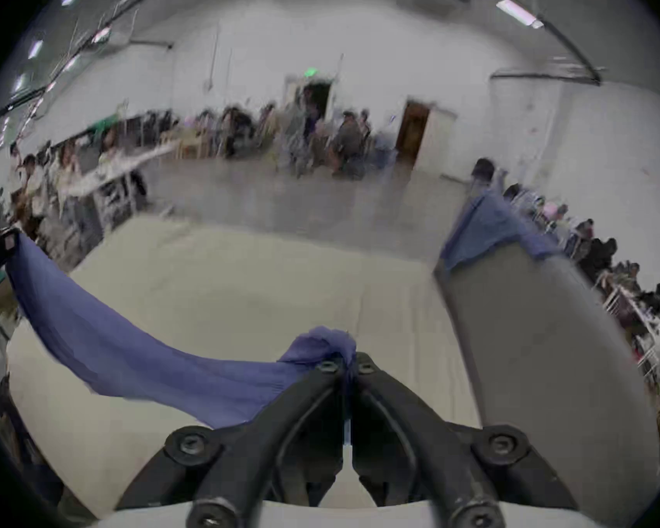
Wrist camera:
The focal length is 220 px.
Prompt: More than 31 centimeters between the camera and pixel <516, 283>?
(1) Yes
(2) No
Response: (1)

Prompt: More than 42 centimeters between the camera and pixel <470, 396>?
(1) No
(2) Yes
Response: (2)

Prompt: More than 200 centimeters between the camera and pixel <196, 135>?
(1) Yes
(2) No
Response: (1)

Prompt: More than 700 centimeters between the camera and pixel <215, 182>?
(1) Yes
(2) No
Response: (2)

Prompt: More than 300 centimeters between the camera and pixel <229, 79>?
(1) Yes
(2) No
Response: (1)

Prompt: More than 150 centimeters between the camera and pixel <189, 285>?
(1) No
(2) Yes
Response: (1)

